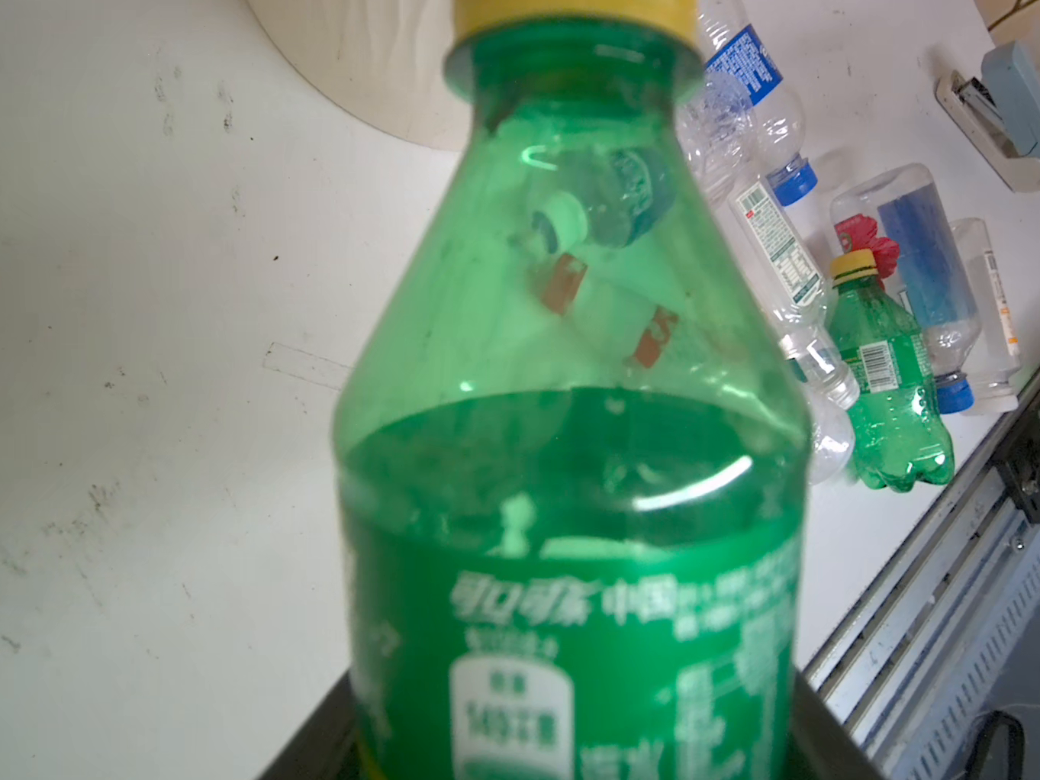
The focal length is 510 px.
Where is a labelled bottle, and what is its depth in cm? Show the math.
Location: (888, 217)
Edge pixels: (875, 178), (956, 412)
Size in pixels = sqrt((956 - 875)^2 + (412 - 178)^2) = 248 px
Actual size ≈ 17.6 cm
Distance = focal length * actual size / size in pixels = 510 * 17.6 / 248 = 36.2 cm
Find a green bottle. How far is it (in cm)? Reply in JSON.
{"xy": [903, 439], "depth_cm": 34.3}
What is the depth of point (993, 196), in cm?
52.8
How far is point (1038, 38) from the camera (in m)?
0.605
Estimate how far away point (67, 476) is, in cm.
20.8
